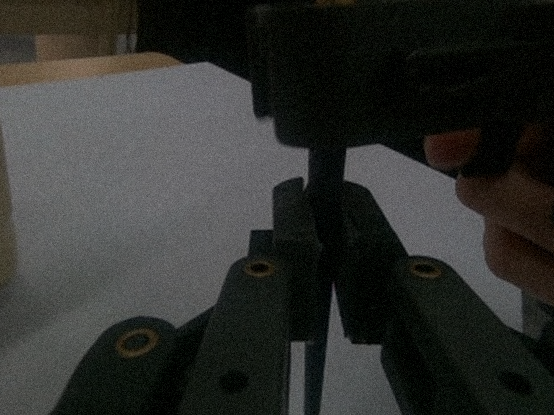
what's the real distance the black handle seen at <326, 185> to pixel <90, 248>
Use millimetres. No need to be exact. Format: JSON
{"result_mm": 199}
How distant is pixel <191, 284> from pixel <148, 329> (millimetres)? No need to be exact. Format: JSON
{"result_mm": 178}
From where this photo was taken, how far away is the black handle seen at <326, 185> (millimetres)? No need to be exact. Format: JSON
{"result_mm": 88}
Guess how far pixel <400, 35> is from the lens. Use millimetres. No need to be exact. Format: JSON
{"result_mm": 67}
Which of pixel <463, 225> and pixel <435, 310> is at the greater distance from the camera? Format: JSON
{"result": "pixel <463, 225>"}
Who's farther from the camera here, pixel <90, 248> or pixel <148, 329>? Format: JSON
{"result": "pixel <90, 248>"}
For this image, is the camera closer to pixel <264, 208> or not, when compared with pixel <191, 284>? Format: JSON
{"result": false}
